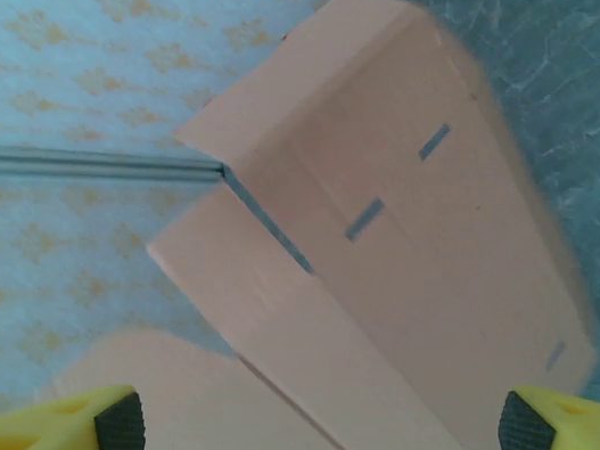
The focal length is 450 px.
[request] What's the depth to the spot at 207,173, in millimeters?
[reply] 807 millimeters.
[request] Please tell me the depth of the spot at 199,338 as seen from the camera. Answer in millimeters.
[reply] 734 millimeters.
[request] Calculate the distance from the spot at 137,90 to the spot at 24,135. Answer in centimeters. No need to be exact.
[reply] 19 centimeters.
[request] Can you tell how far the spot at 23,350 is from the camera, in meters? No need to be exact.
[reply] 0.61 meters.
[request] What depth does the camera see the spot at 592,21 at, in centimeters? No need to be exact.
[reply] 28 centimeters.
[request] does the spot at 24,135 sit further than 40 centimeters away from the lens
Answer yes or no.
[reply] Yes.
